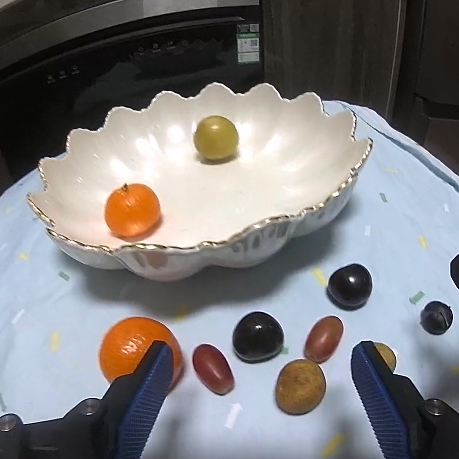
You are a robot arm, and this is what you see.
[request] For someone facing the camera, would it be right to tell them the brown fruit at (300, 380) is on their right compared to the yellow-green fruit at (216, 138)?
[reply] No
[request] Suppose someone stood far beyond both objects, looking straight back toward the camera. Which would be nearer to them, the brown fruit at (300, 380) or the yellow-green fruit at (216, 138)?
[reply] The yellow-green fruit
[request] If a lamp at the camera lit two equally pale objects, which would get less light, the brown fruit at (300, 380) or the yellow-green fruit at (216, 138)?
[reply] The yellow-green fruit
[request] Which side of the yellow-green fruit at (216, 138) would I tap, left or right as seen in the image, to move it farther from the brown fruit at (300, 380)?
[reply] Right
